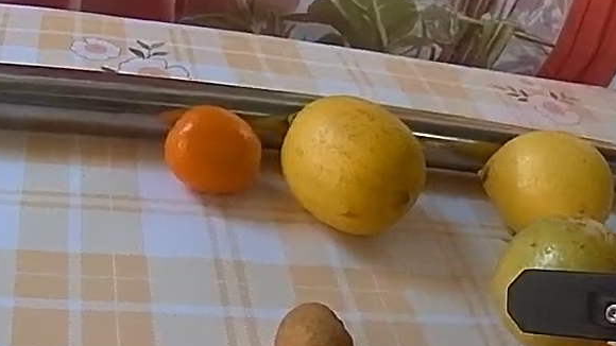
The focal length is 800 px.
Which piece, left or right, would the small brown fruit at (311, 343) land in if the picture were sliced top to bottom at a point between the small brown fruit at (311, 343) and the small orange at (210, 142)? right
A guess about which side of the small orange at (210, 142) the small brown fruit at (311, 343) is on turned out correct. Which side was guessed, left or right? right
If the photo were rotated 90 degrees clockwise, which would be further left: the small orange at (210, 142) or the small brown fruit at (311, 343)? the small brown fruit
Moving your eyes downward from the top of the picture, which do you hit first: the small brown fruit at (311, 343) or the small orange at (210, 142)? the small orange
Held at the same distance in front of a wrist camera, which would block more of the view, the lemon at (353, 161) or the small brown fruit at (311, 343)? the lemon
